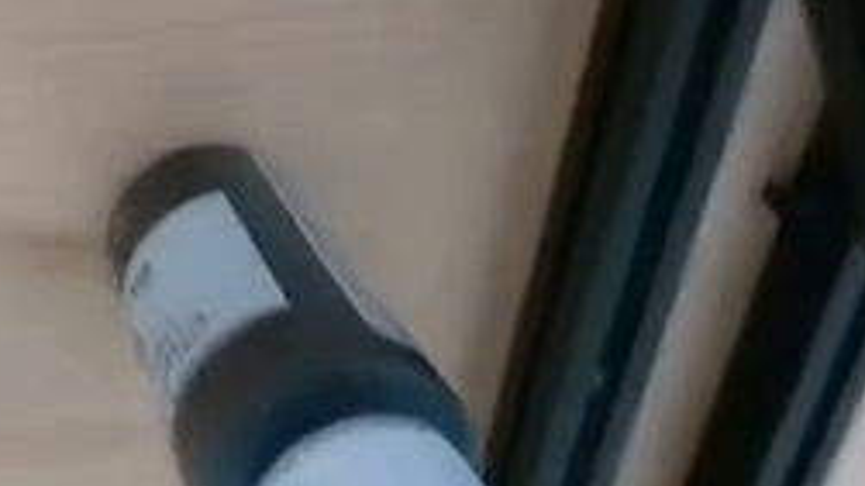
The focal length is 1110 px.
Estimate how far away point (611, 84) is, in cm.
20.1
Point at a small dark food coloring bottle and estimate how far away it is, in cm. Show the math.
Location: (318, 418)
Edge pixels: (185, 471), (415, 353)
Apparent size = √((415 − 185)² + (471 − 353)²) = 259 px
Real size ≈ 3.4 cm
Depth = focal length × real size / apparent size = 1110 × 3.4 / 259 = 14.6 cm
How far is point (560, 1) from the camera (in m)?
0.194
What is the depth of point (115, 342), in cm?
20.7
